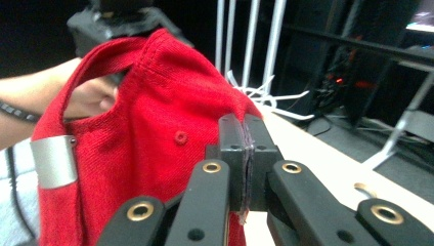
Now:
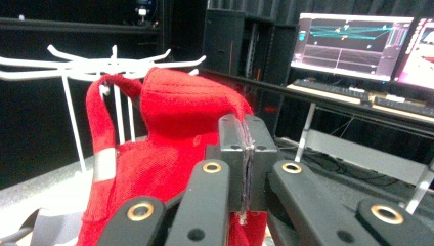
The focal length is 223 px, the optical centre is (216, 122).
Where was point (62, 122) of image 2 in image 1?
hidden
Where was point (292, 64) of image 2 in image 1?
[409, 26]
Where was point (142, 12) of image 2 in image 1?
out of view
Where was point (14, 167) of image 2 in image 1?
hidden
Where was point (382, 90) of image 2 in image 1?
out of view
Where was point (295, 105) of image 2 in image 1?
[399, 82]
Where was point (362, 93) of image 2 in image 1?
out of view
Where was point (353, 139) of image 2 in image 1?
out of view
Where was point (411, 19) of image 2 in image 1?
out of view
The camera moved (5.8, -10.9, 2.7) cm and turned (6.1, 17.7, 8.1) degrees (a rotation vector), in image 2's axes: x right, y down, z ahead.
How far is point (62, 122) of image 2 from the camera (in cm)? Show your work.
Match in image 1: hidden, so can't triangulate
Depth ~ 121.6 cm
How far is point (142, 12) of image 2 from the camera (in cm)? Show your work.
Match in image 1: out of view, so can't triangulate
Depth ~ 134.6 cm
